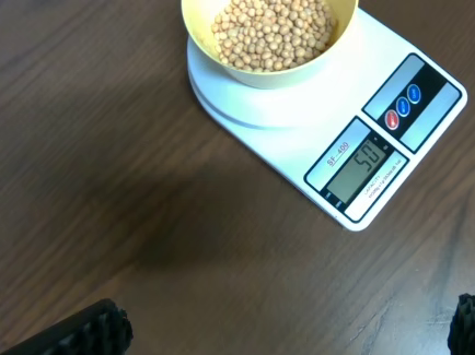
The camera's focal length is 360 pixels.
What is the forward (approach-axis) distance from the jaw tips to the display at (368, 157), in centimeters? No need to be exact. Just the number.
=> 19
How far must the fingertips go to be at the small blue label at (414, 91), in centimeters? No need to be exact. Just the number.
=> 25
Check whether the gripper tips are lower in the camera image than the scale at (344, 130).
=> Yes
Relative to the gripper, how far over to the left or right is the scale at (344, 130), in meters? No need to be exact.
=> 0.04 to the right
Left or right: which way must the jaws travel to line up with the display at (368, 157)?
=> right
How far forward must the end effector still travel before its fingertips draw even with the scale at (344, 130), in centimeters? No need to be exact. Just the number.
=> 20
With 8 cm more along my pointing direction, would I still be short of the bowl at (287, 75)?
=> Yes
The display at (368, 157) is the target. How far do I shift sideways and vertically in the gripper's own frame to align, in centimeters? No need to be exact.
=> 6 to the right and 2 down
